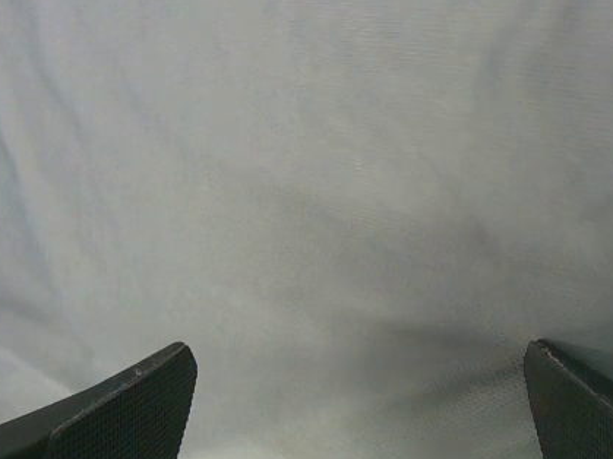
Is the gripper going to be short of the grey fabric at <354, 160> even after moving 42 mm in the direction it points? (yes/no)
Yes.
If the jaws kept going straight ahead, would they pass within 31 mm of the grey fabric at <354, 160>? (yes/no)
Yes.
